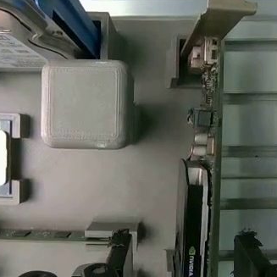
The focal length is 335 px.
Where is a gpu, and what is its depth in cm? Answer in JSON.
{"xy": [199, 193], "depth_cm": 17.1}
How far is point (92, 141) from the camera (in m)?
0.106
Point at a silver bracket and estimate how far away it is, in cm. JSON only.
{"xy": [221, 9], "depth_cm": 12.6}
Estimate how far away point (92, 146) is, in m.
0.108
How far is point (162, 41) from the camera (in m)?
0.246
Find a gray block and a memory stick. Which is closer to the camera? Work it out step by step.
Gray block: pixel (83, 103), depth ≈ 10.5 cm
Memory stick: pixel (23, 233), depth ≈ 23.7 cm
Compare the depths: 10.5 < 23.7
Closer to the camera: gray block
